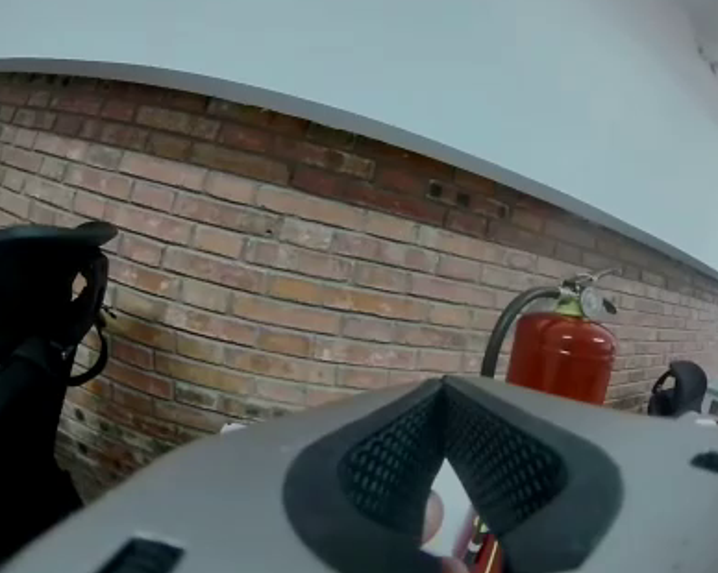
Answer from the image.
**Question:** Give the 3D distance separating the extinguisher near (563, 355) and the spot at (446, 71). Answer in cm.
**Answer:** 55.2 centimeters.

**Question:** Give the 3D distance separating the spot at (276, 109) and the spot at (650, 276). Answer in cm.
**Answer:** 138.1 centimeters.

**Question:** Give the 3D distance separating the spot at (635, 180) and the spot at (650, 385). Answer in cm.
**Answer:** 97.0 centimeters.

